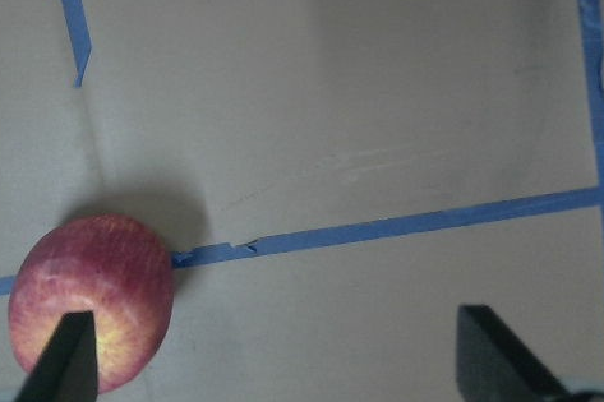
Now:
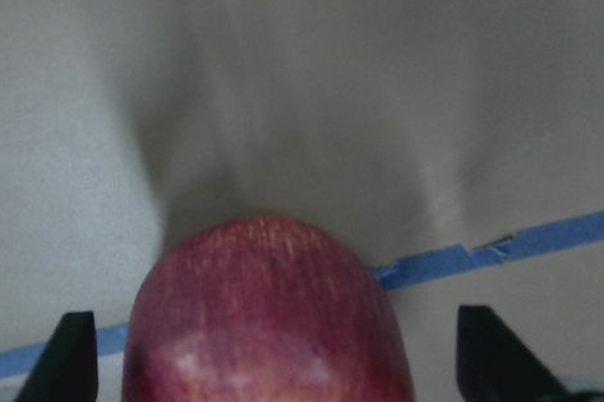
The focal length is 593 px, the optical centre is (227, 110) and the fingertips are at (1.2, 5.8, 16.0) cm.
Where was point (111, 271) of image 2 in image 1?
[27, 239]
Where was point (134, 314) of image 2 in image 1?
[26, 256]
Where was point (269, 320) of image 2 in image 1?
[81, 256]
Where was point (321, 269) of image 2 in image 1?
[122, 239]
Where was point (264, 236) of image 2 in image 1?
[102, 221]
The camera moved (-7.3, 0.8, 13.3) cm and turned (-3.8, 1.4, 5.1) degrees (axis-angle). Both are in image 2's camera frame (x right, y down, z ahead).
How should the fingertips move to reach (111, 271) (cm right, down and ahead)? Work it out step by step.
Same point in image 1: (27, 239)
Lens distortion: small
Corrected for the turn = (27, 239) rotated by (3.8, -1.4, -5.1) degrees = (24, 217)
Disparity in x = 24 - 111 = -87 px
Pixels from centre = 24 - 227 = -203 px
Depth = (focal length * move right - pixels from centre * move ahead) / disparity = (593 * (-7.3) - (-203) * 13.3) / (-87) = (-4328.9 - (-2699.9)) / (-87) = -1629 / (-87) = 18.7 cm
Right of the camera = (x - centre x) * depth / focal length = (111 - 227) * 18.7 / 593 = -3.7 cm
Down from the camera = (y - centre y) * depth / focal length = (271 - 110) * 18.7 / 593 = 5.1 cm
Offset = (right, down, depth) - fingertips = (-3.7, 5.1, 18.7) - (1.2, 5.8, 16.0) = (-4.9, -0.7, 2.7) cm
Between the fingers? no
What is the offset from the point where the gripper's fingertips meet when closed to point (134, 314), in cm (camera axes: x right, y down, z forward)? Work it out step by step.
Same point in image 1: (26, 256)
Lens distortion: small
Corrected for the turn = (26, 256) rotated by (3.8, -1.4, -5.1) degrees = (25, 234)
Disparity in x = 25 - 134 = -109 px
Pixels from centre = 25 - 227 = -202 px
Depth = (focal length * move right - pixels from centre * move ahead) / disparity = (593 * (-7.3) - (-202) * 13.3) / (-109) = (-4328.9 - (-2686.6)) / (-109) = -1642.3 / (-109) = 15.1 cm
Right of the camera = (x - centre x) * depth / focal length = (134 - 227) * 15.1 / 593 = -2.4 cm
Down from the camera = (y - centre y) * depth / focal length = (314 - 110) * 15.1 / 593 = 5.2 cm
Offset = (right, down, depth) - fingertips = (-2.4, 5.2, 15.1) - (1.2, 5.8, 16.0) = (-3.6, -0.6, -0.9) cm
Between the fingers? maybe
